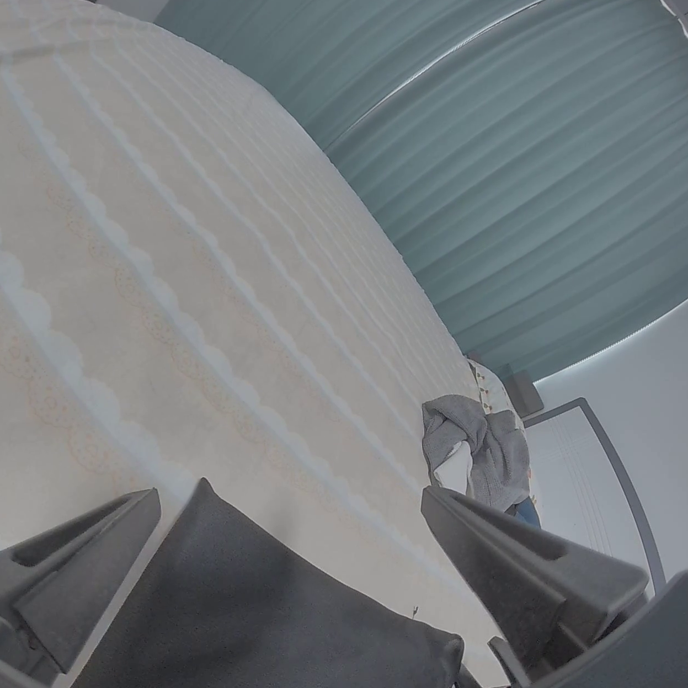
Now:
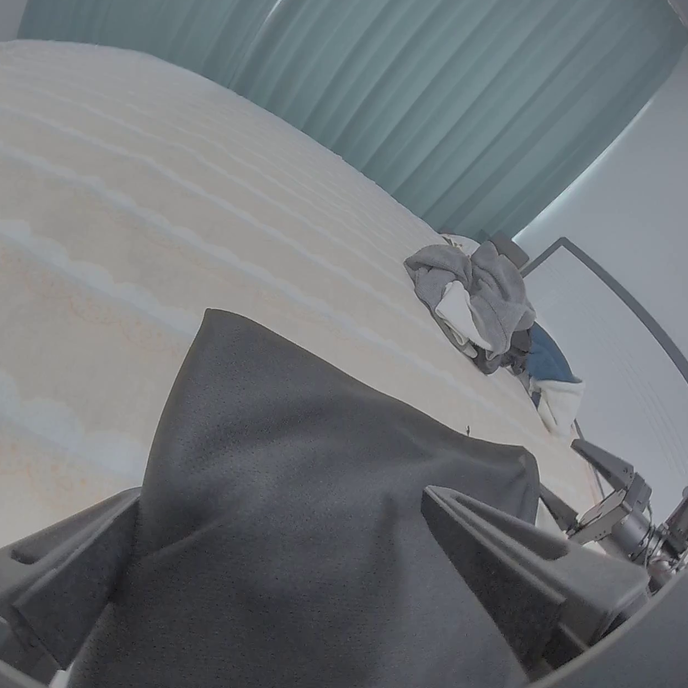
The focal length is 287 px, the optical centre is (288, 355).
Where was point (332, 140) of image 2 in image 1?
[398, 235]
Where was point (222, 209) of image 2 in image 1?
[264, 328]
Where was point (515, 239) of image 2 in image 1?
[536, 384]
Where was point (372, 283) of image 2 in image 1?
[383, 436]
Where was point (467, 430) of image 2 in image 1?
[413, 611]
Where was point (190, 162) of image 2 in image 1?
[254, 252]
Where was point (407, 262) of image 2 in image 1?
[426, 406]
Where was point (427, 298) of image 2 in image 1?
[431, 455]
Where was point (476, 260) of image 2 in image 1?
[493, 426]
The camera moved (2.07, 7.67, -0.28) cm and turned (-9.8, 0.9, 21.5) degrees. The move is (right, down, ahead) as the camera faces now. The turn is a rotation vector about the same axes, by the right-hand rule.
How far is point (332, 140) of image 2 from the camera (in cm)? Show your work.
Same point in image 1: (398, 235)
Lens distortion: too large to triangulate
Estimated depth ≈ 119.7 cm
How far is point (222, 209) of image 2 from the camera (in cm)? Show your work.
Same point in image 1: (264, 328)
Lens distortion: too large to triangulate
Estimated depth ≈ 23.4 cm
